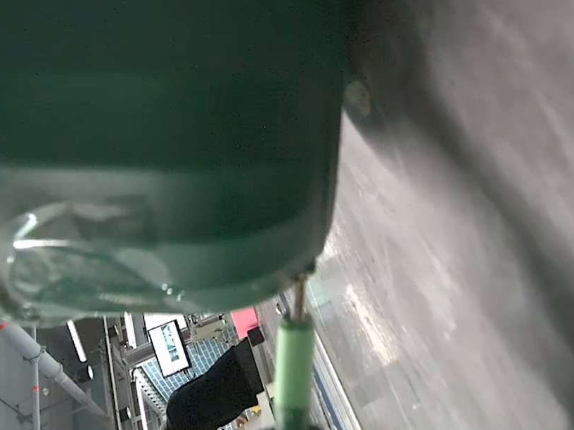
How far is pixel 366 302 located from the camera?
0.581ft

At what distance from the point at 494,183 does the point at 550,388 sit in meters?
0.036

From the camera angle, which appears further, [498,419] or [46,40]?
[498,419]

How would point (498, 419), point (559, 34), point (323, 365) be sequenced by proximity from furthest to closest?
point (323, 365)
point (498, 419)
point (559, 34)

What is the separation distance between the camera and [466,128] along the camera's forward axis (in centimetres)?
8.1

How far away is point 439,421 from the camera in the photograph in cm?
14.5

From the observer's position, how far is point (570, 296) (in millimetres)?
72

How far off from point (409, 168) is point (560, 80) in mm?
49

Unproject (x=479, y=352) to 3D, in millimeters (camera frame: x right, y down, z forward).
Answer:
(42, 28, 106)

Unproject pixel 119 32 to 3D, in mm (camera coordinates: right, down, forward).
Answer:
(-21, -22, 59)

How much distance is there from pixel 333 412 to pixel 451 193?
283mm

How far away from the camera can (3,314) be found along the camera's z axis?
75 mm

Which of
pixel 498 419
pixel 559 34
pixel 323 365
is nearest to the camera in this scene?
pixel 559 34

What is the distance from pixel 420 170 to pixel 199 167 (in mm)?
56

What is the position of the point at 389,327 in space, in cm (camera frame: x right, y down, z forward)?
(3.4, 3.4, 16.0)

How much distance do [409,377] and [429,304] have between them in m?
0.048

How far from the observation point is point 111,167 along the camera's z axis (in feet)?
0.201

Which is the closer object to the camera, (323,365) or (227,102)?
(227,102)

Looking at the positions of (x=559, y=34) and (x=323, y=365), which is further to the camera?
(x=323, y=365)

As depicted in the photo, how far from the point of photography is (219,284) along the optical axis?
0.074 meters

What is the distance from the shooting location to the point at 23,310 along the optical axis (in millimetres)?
75

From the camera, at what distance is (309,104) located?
0.067m
